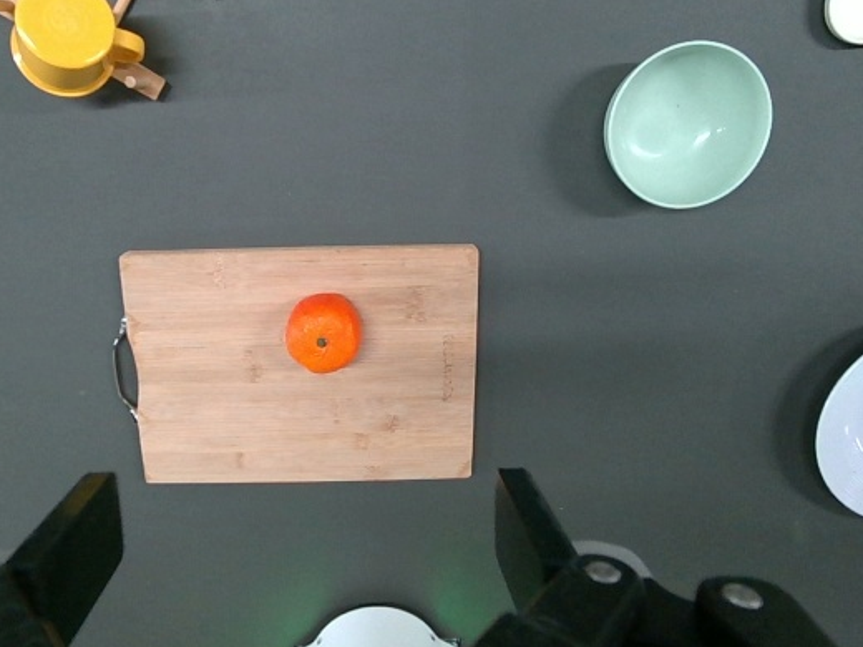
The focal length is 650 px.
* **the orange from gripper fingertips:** 38.6 cm.
